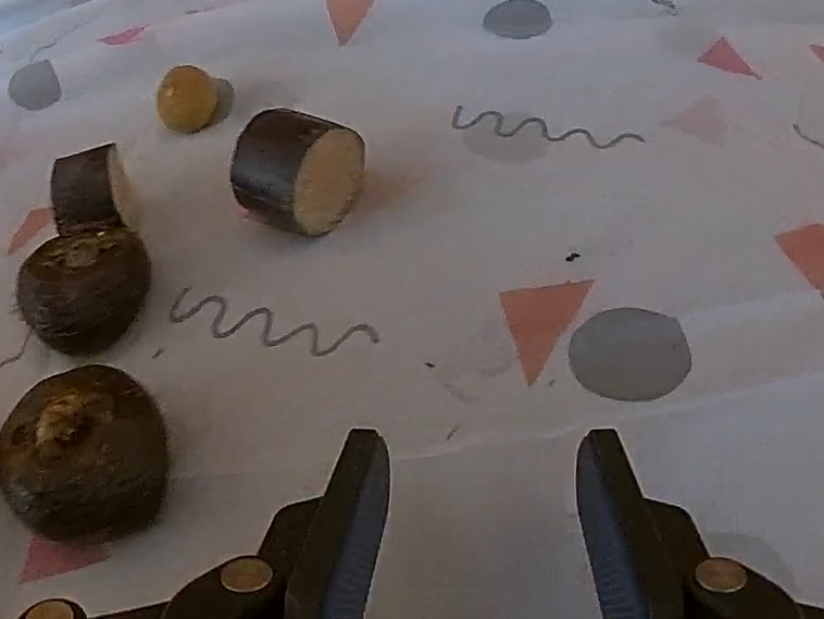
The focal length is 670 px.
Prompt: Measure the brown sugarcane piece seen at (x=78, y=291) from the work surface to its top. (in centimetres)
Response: 2.2

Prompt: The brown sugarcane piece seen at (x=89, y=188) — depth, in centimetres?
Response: 18.3

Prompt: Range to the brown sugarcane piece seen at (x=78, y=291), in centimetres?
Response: 16.2

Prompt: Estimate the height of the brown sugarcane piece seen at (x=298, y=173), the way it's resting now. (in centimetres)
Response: 3.2

